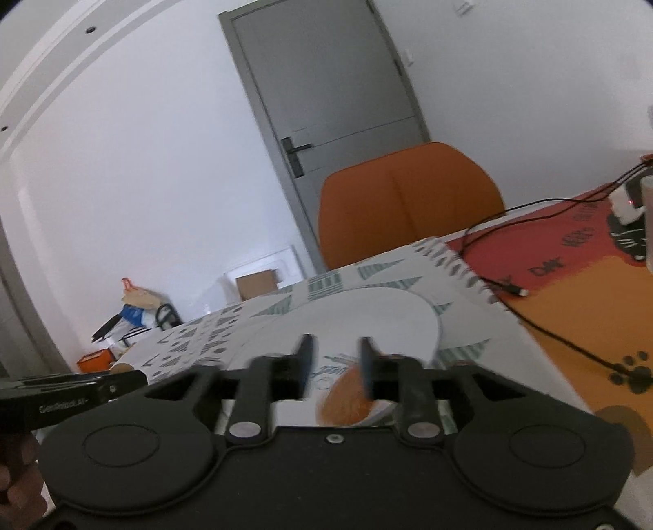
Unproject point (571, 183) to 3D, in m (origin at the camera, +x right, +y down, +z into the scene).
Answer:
(0.669, -0.246, 0.648)

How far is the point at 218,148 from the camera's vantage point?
1.571 metres

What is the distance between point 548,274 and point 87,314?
9.196 ft

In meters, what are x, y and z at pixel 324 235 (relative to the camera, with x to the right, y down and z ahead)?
(-0.027, -0.084, 0.723)

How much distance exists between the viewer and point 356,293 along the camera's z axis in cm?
34.8

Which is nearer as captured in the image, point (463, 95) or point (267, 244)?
point (463, 95)

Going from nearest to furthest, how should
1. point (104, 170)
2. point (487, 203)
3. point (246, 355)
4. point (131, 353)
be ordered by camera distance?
1. point (246, 355)
2. point (131, 353)
3. point (487, 203)
4. point (104, 170)

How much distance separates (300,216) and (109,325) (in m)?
1.588

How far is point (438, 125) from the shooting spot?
1.410 metres

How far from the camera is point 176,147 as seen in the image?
154.5 centimetres

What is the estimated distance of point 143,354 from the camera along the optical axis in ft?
1.660

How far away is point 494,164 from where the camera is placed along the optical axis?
105.8 centimetres

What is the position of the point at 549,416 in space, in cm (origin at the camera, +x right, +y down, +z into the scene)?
(4.9, 3.4, 5.2)

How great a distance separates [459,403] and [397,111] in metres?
1.770

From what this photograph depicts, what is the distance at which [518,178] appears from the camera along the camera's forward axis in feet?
3.065

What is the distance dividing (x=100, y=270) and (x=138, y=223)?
0.554 meters

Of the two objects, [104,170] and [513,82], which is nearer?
[513,82]

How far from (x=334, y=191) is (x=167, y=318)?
1.584 metres

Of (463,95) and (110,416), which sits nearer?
(110,416)

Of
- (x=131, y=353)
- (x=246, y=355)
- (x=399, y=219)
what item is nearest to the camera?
(x=246, y=355)

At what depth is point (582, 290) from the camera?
0.798 feet

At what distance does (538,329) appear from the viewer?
0.227 m

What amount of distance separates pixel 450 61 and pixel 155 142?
1.676m
